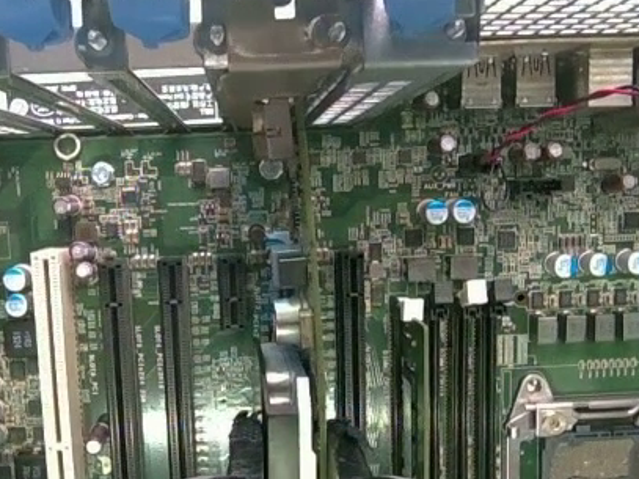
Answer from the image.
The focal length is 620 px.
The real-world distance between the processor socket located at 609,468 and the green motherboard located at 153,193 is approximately 19.6 cm.
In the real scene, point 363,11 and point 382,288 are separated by 13.0 cm, point to point.
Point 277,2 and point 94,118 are 9.3 cm apart.
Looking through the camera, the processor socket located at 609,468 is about 23.7 cm away.
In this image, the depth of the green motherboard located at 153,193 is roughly 21.1 cm.
